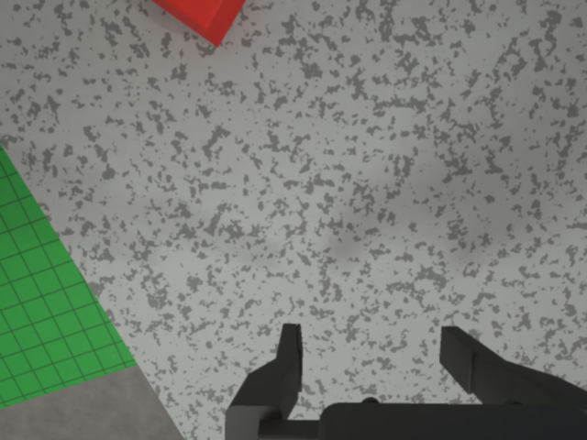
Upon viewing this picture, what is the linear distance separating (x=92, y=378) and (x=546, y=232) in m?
0.321

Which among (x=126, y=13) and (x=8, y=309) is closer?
(x=126, y=13)

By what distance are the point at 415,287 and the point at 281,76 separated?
15.7 centimetres

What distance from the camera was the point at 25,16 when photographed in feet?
0.583

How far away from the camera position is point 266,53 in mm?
180

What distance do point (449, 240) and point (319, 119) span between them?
113 mm

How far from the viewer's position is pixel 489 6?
175 mm

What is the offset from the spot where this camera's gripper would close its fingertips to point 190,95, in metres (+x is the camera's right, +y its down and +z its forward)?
(-0.096, -0.129, 0.048)

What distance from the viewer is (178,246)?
0.655 ft

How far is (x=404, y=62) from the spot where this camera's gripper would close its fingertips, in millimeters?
155

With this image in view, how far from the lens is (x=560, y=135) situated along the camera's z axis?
0.610 feet

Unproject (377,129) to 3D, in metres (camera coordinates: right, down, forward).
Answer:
(0.051, -0.055, 0.186)

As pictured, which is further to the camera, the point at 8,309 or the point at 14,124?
the point at 8,309

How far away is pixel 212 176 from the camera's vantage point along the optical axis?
0.192m

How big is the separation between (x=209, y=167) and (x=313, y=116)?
0.231 feet

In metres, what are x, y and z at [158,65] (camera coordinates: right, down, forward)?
(-0.080, -0.091, 0.181)

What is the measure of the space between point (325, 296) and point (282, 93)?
0.131m

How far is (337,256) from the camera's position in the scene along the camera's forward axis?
20.0cm

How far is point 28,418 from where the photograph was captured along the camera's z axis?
118.0cm

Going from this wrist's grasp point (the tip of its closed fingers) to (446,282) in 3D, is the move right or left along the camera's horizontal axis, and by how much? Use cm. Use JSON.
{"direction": "right", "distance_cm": 6.6}

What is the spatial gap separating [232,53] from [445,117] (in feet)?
0.432

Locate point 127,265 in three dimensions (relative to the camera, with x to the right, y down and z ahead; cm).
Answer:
(-10.8, 3.0, 20.2)

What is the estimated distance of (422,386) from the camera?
0.215 m
